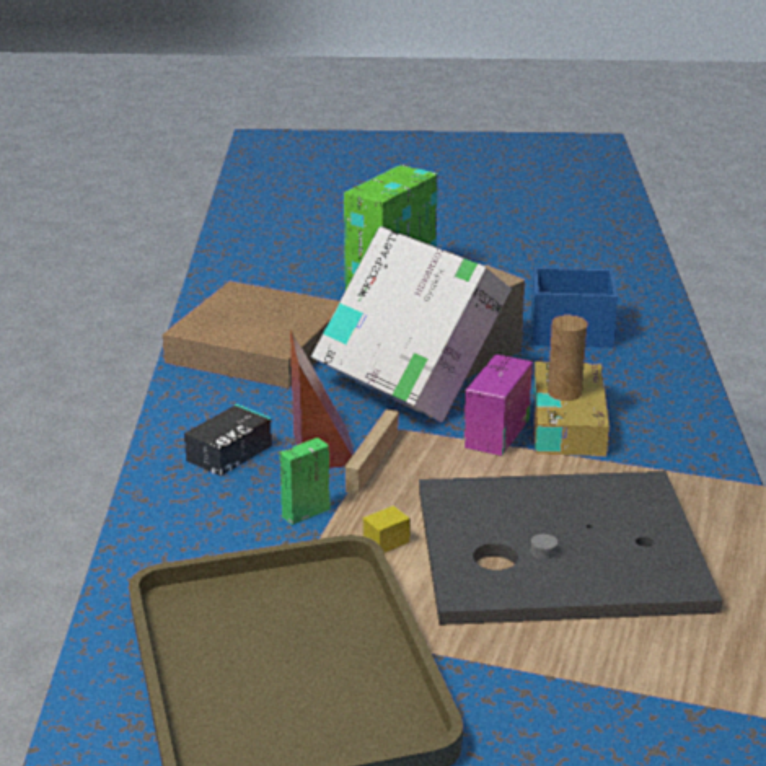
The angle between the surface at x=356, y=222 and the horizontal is 90 deg.
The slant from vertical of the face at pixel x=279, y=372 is 0 deg.
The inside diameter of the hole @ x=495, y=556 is 3.3 cm.
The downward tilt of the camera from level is 28 deg.
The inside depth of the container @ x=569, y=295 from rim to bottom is 5.0 cm.
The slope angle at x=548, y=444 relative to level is 90 deg.
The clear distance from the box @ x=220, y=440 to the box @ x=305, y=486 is 7.7 cm.
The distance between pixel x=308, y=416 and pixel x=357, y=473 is 6.1 cm.
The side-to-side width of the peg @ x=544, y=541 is 1.9 cm.
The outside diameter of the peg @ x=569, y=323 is 2.9 cm.
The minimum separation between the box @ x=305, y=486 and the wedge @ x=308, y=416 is 4.9 cm.
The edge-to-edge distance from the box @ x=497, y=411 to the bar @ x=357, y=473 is 5.8 cm.
